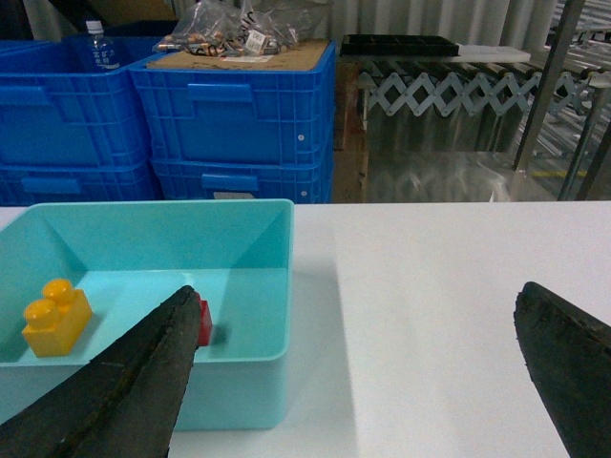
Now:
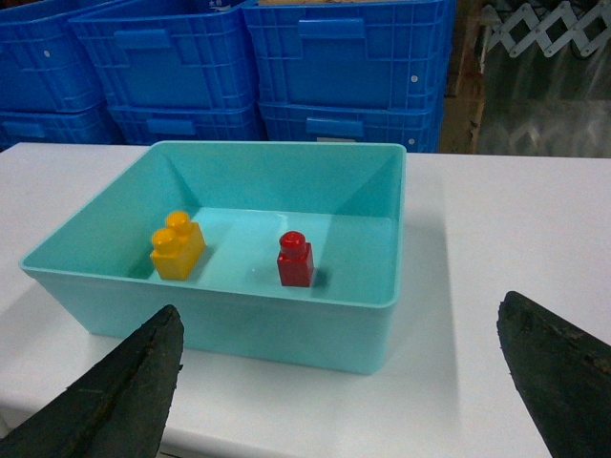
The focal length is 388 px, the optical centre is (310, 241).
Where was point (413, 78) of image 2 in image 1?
[300, 137]
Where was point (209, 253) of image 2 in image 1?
[97, 321]
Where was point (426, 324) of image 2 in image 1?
[324, 369]
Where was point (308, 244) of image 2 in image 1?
[204, 302]
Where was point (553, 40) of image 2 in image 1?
[419, 102]
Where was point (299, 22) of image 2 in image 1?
[188, 85]
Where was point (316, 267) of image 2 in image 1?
[215, 324]
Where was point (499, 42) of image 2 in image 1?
[377, 103]
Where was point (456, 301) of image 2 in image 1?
[351, 343]
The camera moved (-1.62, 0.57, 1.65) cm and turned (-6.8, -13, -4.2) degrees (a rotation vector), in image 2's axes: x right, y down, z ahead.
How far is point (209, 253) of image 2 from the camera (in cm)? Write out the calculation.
In image 1: (97, 321)
Lens distortion: small
Without the rotation = (97, 321) rotated by (6.8, 13, 4.2) degrees = (200, 258)
Shift in x = 200 - 209 = -9 px, too small to triangulate
Depth by eye ≈ 46.6 cm
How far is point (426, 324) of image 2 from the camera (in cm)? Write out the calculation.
In image 1: (324, 369)
Lens distortion: small
Without the rotation = (324, 369) rotated by (6.8, 13, 4.2) degrees = (405, 327)
Shift in x = 405 - 426 = -21 px
Pixels from centre = 405 - 310 = 95 px
Depth = (focal length · move right - pixels from centre · move ahead) / shift = (388 · (-1.62) - 95 · 1.65) / (-21) = (-628.56 - 156.75) / (-21) = -785.31 / (-21) = 37.4 cm
